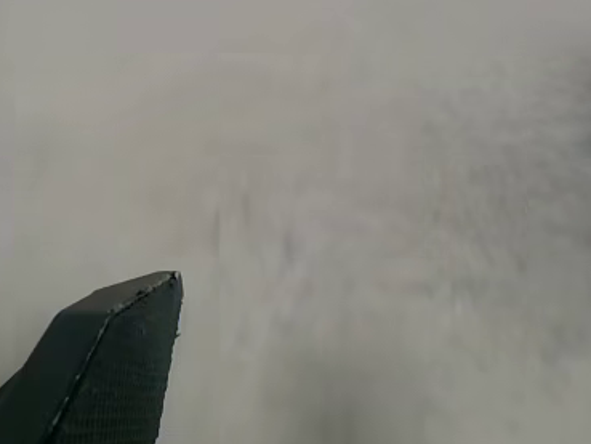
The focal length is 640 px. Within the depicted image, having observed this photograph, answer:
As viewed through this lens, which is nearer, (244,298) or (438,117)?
(244,298)

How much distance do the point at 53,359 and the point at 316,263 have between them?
0.382 feet

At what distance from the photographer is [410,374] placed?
0.16m

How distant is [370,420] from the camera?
0.15 m

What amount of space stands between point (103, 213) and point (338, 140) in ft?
0.28

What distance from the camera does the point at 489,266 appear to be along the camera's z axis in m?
0.20

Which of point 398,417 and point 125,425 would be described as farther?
point 398,417

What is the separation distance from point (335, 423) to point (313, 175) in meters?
0.08

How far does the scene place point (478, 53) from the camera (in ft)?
0.91

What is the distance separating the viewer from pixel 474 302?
0.18 m

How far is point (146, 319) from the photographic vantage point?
0.09 metres

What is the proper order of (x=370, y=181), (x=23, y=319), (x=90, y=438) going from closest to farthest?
(x=90, y=438) < (x=23, y=319) < (x=370, y=181)

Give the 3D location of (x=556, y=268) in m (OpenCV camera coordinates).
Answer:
(0.084, 0.015, 0.201)

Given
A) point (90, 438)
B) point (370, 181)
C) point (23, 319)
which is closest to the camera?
point (90, 438)

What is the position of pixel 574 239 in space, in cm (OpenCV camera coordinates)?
(9.4, 0.6, 21.1)

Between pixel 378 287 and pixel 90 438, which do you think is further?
pixel 378 287

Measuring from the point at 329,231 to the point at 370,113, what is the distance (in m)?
0.06

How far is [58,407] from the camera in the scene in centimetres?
6.3

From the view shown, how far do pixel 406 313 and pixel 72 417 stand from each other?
12.4 cm

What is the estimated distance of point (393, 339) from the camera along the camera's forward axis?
0.557ft

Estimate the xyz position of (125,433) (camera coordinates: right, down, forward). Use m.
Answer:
(-0.021, 0.026, 0.079)

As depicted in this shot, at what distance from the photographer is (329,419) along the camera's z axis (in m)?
0.15
